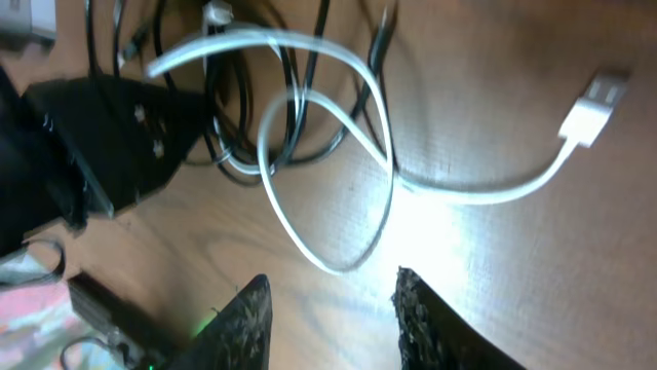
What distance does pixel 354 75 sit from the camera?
19.0 centimetres

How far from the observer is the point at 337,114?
0.203m

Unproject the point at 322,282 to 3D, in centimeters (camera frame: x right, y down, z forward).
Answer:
(-0.2, 7.4, 25.1)

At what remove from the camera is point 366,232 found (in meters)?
0.219

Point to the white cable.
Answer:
(331, 107)

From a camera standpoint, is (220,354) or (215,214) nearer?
(220,354)

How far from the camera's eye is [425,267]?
0.205 meters

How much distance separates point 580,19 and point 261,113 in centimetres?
17.8

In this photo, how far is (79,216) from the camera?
0.165 metres

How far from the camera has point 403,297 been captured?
0.269ft

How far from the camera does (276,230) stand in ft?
0.847

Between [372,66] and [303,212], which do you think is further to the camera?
[303,212]

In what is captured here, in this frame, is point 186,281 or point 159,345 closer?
point 186,281

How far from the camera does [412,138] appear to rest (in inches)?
7.29

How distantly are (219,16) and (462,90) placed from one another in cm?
14.7

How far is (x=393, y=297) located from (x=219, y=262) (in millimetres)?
167

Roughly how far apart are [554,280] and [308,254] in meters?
0.152

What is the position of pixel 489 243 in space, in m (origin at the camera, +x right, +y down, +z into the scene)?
(0.090, 0.033, 0.182)
